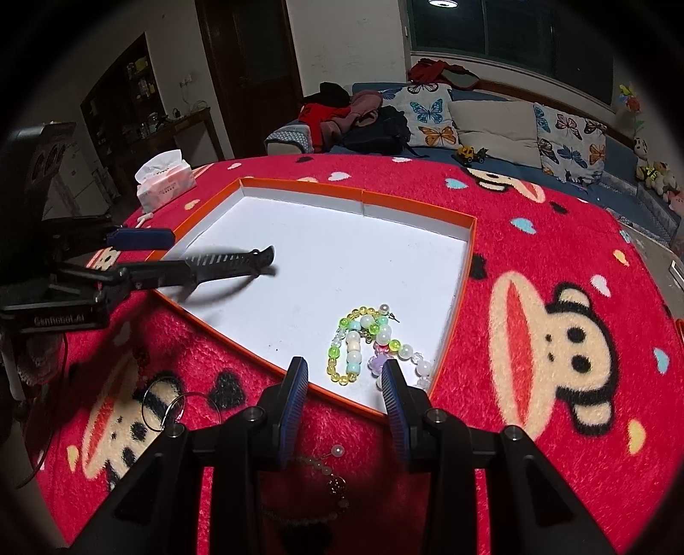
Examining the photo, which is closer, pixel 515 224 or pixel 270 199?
pixel 515 224

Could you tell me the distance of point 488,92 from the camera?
3.897ft

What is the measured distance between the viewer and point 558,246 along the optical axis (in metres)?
0.21

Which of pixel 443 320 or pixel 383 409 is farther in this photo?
pixel 443 320

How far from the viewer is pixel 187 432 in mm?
61

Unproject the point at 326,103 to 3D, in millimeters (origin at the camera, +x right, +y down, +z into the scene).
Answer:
(-95, -1069, 1176)

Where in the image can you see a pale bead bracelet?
(325,474)

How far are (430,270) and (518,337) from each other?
0.305 feet

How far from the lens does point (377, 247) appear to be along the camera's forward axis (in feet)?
0.78

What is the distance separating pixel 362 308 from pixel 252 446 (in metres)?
0.14

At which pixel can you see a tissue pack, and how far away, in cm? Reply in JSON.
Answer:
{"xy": [165, 179], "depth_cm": 37.5}

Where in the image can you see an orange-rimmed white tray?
(470, 239)

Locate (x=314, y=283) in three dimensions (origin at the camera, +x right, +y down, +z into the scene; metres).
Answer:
(-0.024, -0.010, 0.217)

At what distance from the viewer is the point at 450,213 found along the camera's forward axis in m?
0.22

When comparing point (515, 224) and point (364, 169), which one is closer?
point (515, 224)

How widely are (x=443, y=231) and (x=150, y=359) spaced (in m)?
0.30

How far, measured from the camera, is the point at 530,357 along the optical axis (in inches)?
5.97

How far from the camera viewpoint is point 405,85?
1.25 meters

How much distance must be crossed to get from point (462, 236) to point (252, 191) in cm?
26.8

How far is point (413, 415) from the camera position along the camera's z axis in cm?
7.9
